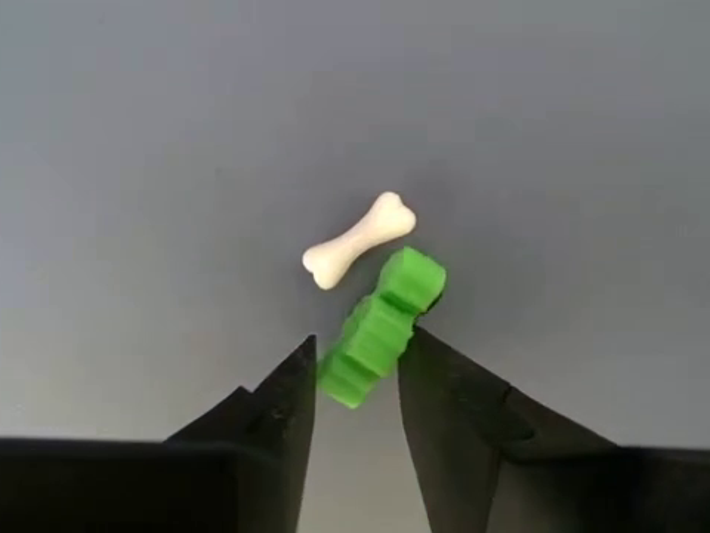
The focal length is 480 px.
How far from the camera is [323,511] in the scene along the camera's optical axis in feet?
0.416

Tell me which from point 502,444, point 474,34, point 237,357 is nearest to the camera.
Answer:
point 502,444

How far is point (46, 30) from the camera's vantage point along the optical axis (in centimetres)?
9.8

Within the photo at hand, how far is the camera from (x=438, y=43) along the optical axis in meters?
0.093

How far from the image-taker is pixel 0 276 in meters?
0.116

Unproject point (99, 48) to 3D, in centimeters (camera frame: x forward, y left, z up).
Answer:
(9.8, 5.5, 4.7)

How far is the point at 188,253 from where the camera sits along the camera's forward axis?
4.31 inches

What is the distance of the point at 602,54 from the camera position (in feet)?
0.301

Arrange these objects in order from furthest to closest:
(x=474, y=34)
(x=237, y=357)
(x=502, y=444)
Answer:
(x=237, y=357) > (x=474, y=34) > (x=502, y=444)

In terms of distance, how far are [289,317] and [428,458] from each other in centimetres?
4.4

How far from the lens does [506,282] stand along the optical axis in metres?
0.105

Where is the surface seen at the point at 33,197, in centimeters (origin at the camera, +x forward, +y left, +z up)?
(10.9, 7.8, 1.7)

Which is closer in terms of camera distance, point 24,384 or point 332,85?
point 332,85

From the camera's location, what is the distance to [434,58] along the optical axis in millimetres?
94

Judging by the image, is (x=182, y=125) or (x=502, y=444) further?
(x=182, y=125)

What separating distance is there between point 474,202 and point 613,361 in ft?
0.154

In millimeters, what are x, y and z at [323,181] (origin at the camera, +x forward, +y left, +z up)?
(102, 7, 18)

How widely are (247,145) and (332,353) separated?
4.8cm

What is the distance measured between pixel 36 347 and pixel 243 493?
0.373ft

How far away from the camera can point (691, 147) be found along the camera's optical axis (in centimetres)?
9.5

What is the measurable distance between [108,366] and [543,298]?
10.8 cm

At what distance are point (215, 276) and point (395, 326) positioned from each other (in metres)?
0.044

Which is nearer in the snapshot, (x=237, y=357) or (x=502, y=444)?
(x=502, y=444)
